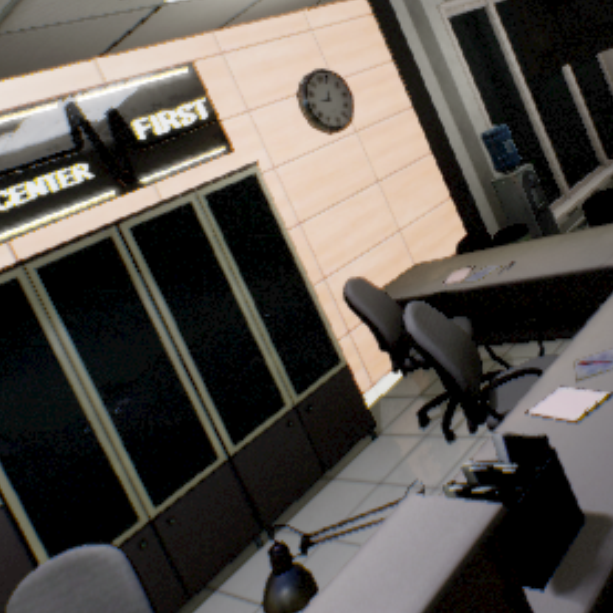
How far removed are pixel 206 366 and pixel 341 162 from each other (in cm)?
237

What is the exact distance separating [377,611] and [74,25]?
11.5 ft

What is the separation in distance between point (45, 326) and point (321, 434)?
6.42 ft

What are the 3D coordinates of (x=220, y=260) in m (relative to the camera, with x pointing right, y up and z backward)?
(-0.53, 0.34, -4.83)

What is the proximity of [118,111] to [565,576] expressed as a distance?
4061 mm

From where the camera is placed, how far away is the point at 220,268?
15.8 feet

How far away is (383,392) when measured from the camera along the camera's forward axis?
6.25 meters

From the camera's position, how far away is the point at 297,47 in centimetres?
603

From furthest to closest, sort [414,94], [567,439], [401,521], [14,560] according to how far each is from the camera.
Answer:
[414,94] > [14,560] > [567,439] > [401,521]

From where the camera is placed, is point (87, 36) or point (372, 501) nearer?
point (87, 36)

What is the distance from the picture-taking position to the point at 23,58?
14.1ft

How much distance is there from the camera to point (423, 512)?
1.93 m

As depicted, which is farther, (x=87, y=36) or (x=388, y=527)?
(x=87, y=36)

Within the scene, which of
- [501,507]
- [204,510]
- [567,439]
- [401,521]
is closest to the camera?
[501,507]

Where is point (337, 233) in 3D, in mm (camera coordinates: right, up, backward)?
(288, 648, -6117)

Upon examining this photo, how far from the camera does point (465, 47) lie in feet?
25.3

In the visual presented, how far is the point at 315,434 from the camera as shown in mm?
5149

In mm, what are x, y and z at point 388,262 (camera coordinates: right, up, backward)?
(763, 421, -6430)

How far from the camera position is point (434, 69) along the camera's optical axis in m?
7.06

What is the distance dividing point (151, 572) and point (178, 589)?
0.66 ft

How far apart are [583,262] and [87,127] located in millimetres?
3361

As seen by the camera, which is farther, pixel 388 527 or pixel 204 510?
pixel 204 510

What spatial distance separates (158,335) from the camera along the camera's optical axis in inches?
180
